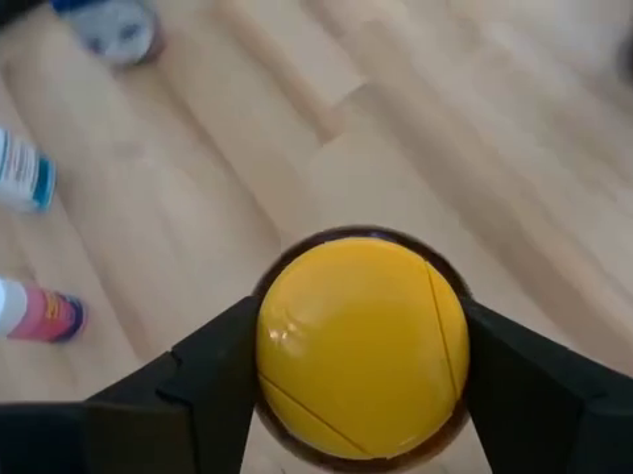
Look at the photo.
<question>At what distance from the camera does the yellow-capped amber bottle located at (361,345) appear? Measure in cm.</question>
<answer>About 8.8 centimetres.</answer>
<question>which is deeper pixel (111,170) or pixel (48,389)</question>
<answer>Pixel (111,170).</answer>
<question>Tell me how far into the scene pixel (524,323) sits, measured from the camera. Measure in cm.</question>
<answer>About 27.8 centimetres.</answer>
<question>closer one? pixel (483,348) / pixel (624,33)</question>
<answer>Pixel (483,348).</answer>
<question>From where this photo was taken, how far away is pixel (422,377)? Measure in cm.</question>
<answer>About 8.6 centimetres.</answer>
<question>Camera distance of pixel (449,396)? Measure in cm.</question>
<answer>About 8.7 centimetres.</answer>
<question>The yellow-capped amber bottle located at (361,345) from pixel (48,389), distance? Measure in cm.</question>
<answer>About 32.4 centimetres.</answer>
